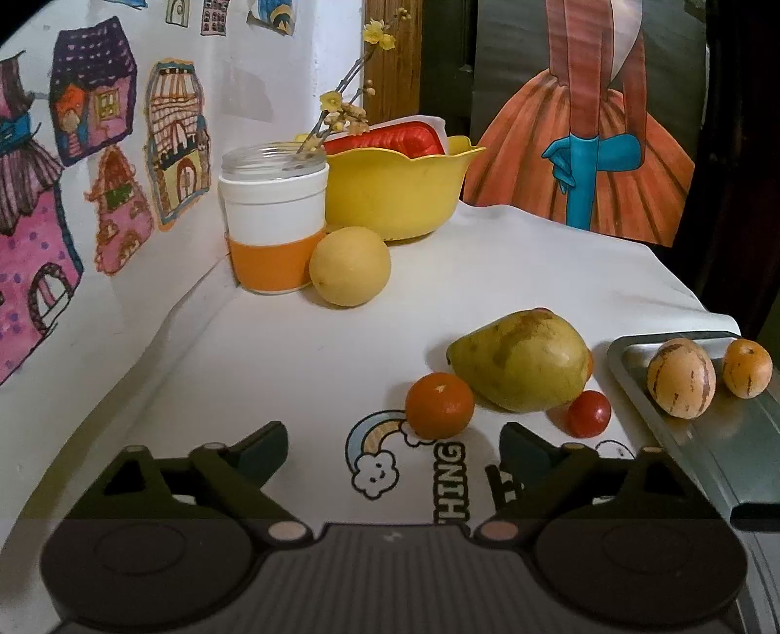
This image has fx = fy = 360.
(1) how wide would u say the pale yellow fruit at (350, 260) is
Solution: 2.3 inches.
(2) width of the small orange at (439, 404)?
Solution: 1.3 inches.
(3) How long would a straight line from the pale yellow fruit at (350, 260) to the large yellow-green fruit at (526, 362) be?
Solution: 5.3 inches.
